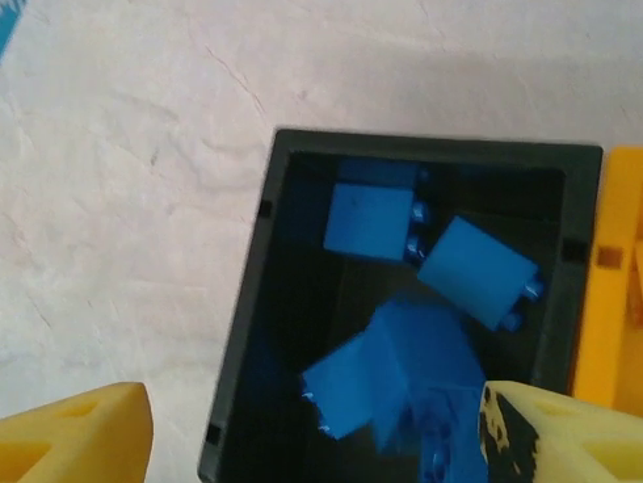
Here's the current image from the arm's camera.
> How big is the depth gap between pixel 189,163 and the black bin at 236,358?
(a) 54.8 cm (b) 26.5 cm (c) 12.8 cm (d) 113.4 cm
c
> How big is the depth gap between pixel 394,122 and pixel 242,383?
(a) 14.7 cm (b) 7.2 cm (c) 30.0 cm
b
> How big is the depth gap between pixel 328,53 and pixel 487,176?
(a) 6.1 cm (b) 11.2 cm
b
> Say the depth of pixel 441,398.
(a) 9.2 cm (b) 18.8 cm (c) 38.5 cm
b
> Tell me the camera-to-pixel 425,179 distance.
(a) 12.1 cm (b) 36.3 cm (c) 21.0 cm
c
